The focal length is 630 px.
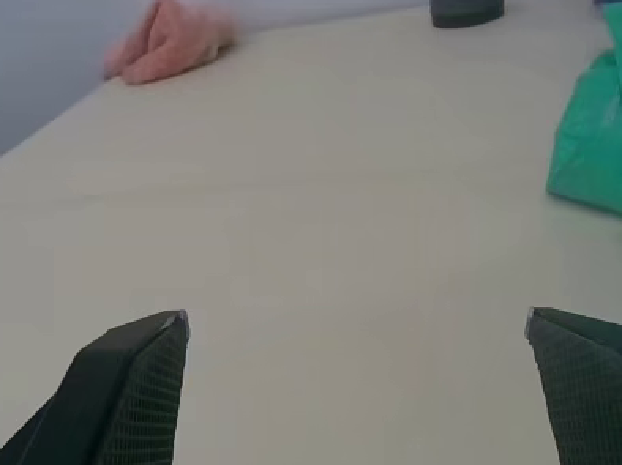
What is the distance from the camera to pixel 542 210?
260 millimetres

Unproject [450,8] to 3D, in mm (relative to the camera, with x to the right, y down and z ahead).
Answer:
(117, -188, 534)

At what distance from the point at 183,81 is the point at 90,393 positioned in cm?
54.9

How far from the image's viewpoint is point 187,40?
598mm

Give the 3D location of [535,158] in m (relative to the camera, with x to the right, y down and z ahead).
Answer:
(0.108, -0.036, 0.303)

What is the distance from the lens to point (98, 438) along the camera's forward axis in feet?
0.206

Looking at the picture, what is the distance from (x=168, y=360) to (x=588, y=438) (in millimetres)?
58

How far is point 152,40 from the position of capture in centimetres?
60.8

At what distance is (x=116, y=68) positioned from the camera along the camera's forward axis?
648 mm

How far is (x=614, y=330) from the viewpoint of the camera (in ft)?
0.270

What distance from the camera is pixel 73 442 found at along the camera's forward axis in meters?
0.062

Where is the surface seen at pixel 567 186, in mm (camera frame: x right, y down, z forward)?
(107, -19, 261)

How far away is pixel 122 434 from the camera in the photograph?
0.222 ft

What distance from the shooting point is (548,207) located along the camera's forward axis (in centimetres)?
26.1
